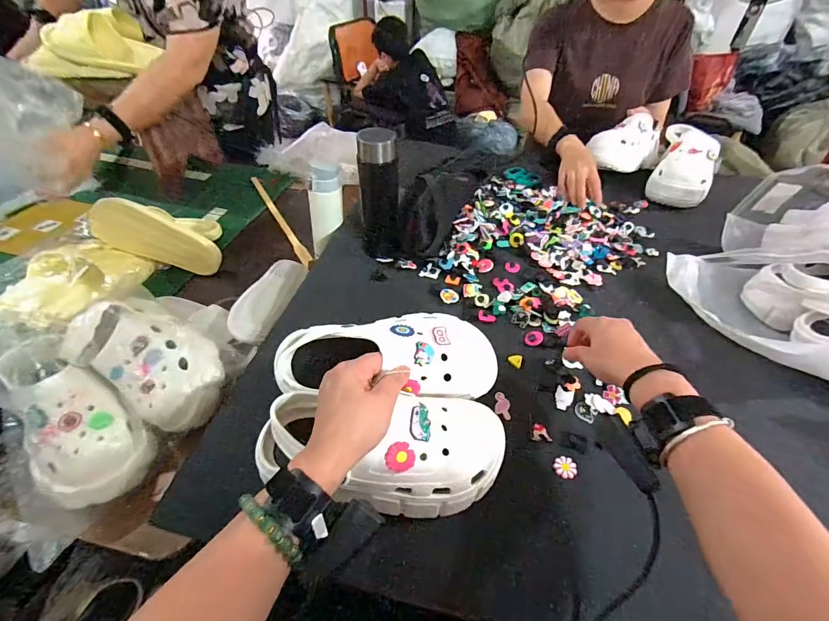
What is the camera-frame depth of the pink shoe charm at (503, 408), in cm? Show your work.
Edge pixels: (502, 392), (502, 418)
Physical size parallel to the image plane ≈ 3.4 cm
Apparent size = 418 - 392 = 26 px
Focal length ≈ 380 px
Distance from the camera = focal length · physical size / apparent size = 380 · 3.4 / 26 = 49.7 cm
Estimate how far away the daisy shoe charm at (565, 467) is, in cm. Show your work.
Edge pixels: (552, 467), (577, 467)
Physical size parallel to the image plane ≈ 2.9 cm
Apparent size = 577 - 552 = 25 px
Distance from the camera = focal length · physical size / apparent size = 380 · 2.9 / 25 = 44.1 cm
